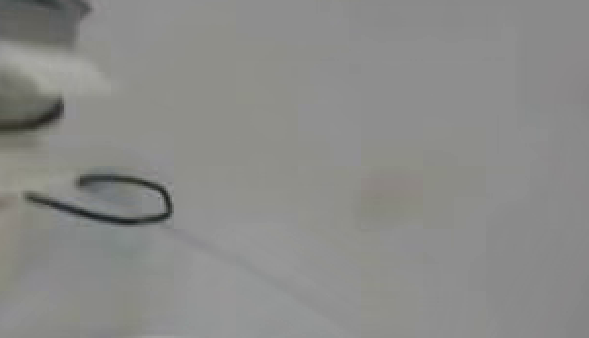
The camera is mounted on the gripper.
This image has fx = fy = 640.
Range to the surface at x=529, y=217?
[A] 33.0 cm
[B] 60.0 cm
[C] 18.1 cm
B
Distance, the surface at x=529, y=217 to the surface at x=125, y=282?
[A] 17.2 cm
[B] 8.1 cm
[C] 77.5 cm
[D] 36.6 cm
D
Camera distance of the surface at x=459, y=122?
[A] 107.7 cm
[B] 34.8 cm
[C] 61.2 cm
[D] 189.5 cm
C
Between the surface at x=449, y=233 and the surface at x=125, y=282, which is at greater depth?
[A] the surface at x=449, y=233
[B] the surface at x=125, y=282
A
Looking at this photo, what's the depth of the surface at x=543, y=81?
[A] 59.1 cm
[B] 31.4 cm
A
